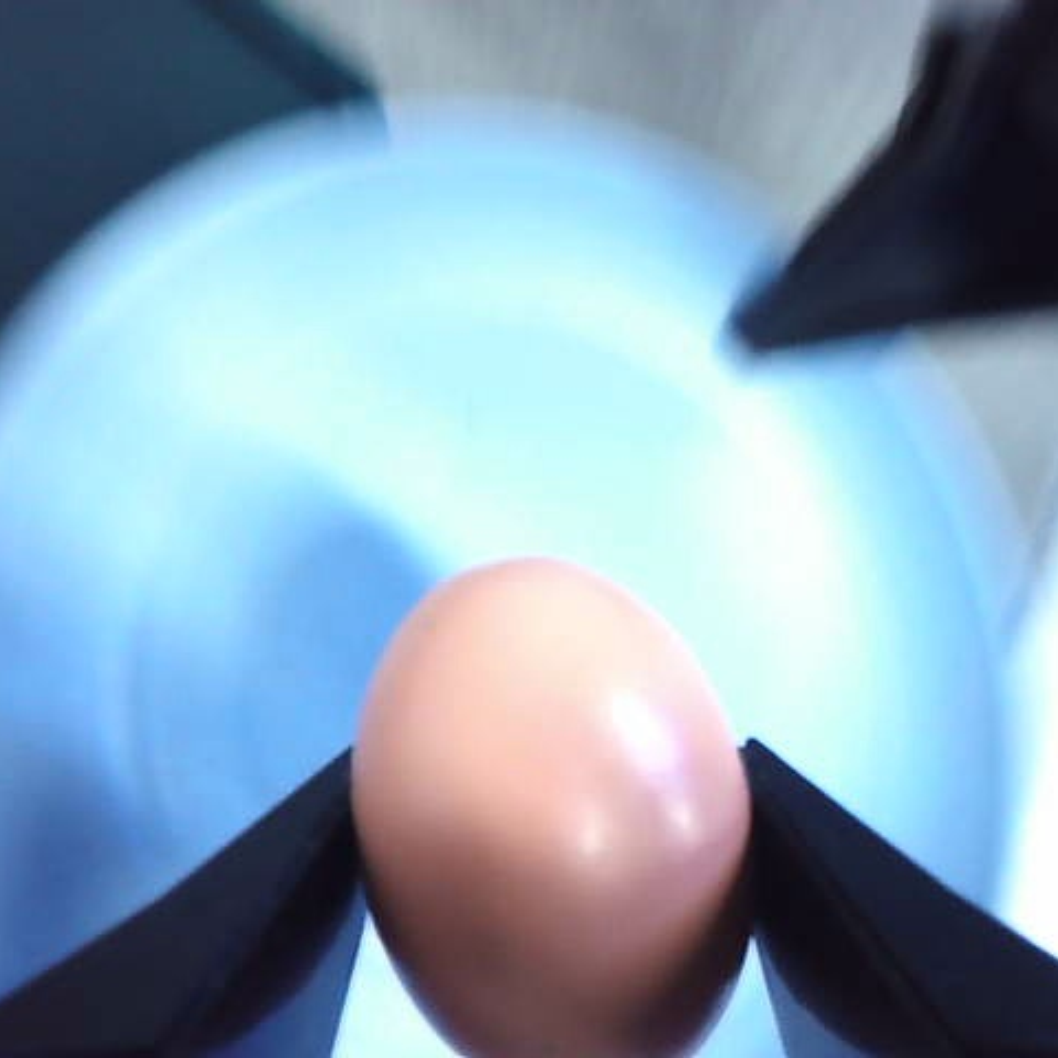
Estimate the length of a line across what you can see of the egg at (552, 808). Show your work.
Physical span ≈ 4.0 cm
Edge pixels: (355, 808), (750, 808)
Span in the image = 750 - 355 = 395 px
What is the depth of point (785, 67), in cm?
35.2
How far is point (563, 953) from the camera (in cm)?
8.9
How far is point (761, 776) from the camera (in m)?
0.114
